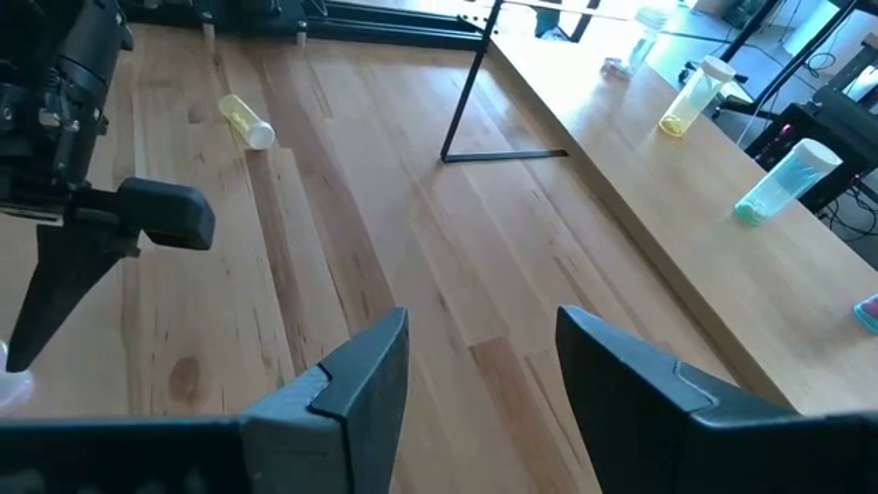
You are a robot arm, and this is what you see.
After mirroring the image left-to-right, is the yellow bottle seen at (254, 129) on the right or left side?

right

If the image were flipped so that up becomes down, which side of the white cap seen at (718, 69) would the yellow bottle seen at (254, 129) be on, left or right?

left

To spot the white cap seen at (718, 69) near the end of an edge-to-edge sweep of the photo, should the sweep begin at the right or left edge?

left

